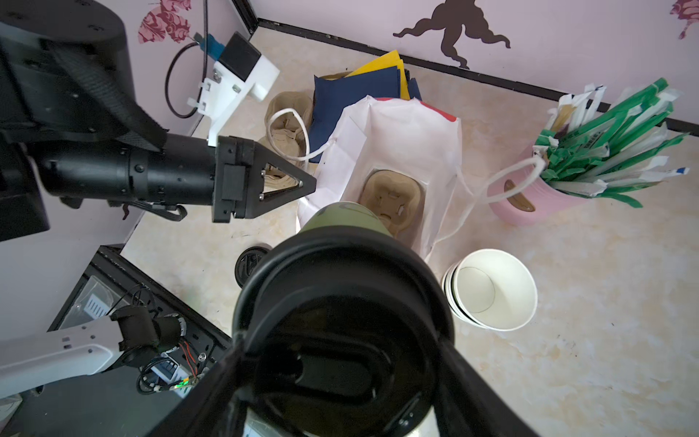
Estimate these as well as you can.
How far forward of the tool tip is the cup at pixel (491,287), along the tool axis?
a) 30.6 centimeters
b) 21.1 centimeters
b
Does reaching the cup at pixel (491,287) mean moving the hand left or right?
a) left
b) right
b
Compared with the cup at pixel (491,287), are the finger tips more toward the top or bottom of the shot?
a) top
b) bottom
b
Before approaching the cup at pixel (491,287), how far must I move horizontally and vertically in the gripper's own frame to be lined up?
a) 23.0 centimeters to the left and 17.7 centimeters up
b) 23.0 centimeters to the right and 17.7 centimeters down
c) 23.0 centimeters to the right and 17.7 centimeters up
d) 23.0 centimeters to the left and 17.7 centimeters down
b
